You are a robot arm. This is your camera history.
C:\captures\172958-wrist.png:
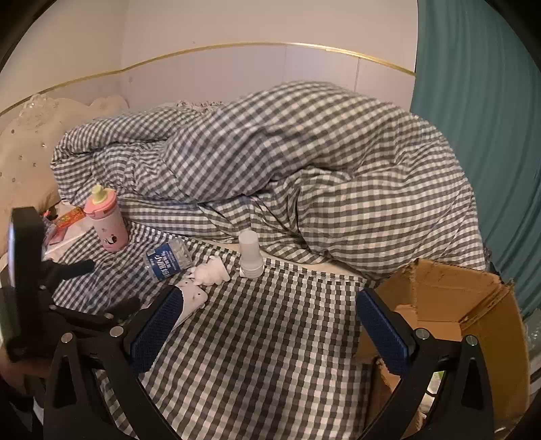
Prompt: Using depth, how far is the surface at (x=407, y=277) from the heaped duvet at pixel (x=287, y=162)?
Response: About 24.8 centimeters.

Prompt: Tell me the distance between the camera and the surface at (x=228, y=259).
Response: About 41.5 centimeters.

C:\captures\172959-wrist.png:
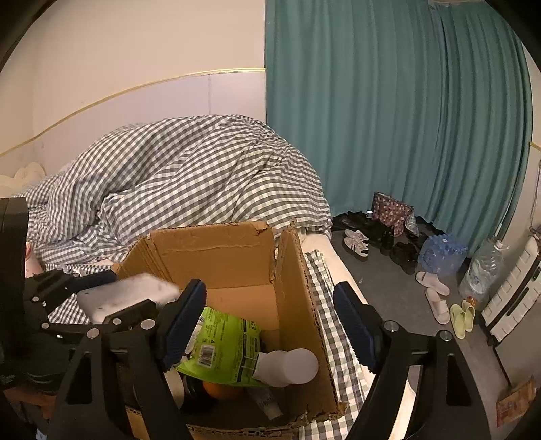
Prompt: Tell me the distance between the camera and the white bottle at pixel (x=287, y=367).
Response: About 14.1 centimeters.

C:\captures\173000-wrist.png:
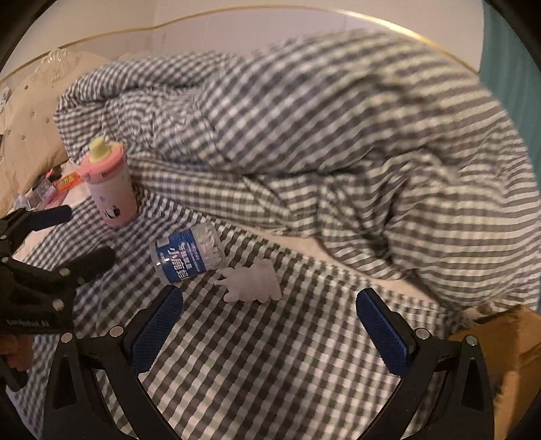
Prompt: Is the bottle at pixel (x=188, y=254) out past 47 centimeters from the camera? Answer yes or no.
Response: No.

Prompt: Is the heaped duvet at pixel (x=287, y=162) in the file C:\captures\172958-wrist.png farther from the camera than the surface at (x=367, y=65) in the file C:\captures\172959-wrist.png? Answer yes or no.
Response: No.

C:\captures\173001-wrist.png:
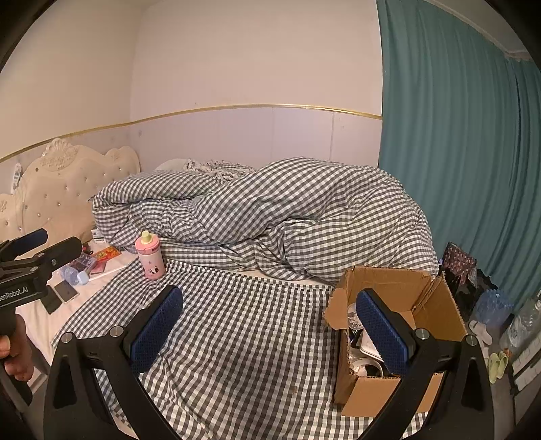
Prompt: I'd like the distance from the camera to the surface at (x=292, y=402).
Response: About 29.3 centimeters.

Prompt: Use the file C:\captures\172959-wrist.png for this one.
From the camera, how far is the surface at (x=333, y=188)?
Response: About 155.0 centimeters.

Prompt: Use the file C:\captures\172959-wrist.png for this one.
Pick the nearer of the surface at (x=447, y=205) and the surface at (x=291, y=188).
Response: The surface at (x=291, y=188).

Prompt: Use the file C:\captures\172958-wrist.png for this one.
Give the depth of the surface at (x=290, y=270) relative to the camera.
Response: About 40.6 centimeters.

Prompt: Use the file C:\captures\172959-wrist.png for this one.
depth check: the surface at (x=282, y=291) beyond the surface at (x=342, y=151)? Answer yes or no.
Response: No.

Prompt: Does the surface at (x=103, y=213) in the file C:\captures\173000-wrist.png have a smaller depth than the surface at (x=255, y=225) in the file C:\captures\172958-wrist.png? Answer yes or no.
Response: Yes.

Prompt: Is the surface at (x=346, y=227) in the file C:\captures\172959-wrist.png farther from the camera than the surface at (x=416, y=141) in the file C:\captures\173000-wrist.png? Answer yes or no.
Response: Yes.

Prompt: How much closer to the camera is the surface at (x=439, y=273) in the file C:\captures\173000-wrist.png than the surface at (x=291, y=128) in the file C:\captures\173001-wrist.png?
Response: 105.8 centimeters.

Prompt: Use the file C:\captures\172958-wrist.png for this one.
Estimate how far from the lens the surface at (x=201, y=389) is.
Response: About 21.4 centimeters.

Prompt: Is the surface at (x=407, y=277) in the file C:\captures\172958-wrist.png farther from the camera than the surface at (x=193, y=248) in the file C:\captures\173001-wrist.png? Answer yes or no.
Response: No.

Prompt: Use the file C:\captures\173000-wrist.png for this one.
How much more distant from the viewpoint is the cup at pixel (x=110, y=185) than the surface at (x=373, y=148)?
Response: About 4.8 centimeters.

